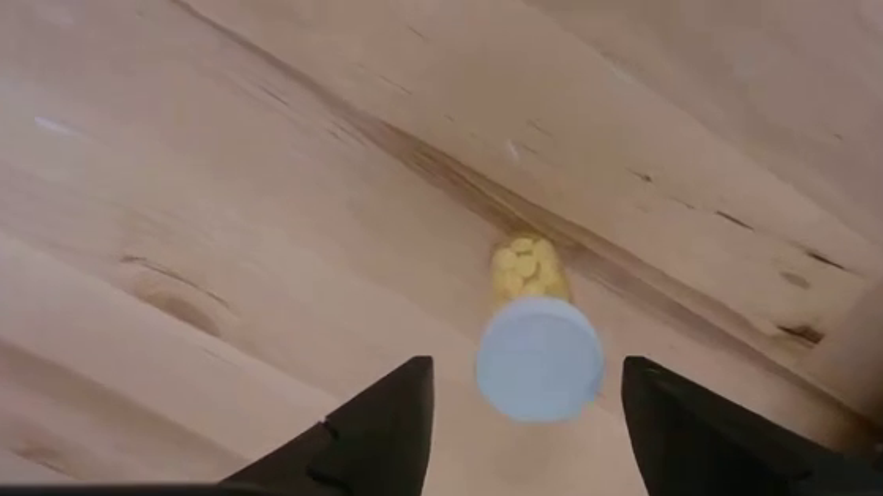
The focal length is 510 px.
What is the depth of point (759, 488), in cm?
6.2
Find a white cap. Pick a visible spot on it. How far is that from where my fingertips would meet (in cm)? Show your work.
Where the fingertips would meet: at (533, 376), depth ≈ 10.9 cm
White cap: at (541, 348), depth ≈ 10.0 cm
Forward = object depth - fingertip depth = 10.0 - 10.9 = -0.9 cm
Right of the fingertips ≈ 0.1 cm
Down from the fingertips ≈ -0.7 cm
Distance = sqrt(forward^2 + right^2 + down^2) = sqrt((-0.9)^2 + 0.1^2 + (-0.7)^2) = 1.1 cm
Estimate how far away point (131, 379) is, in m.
0.183
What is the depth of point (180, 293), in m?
0.169
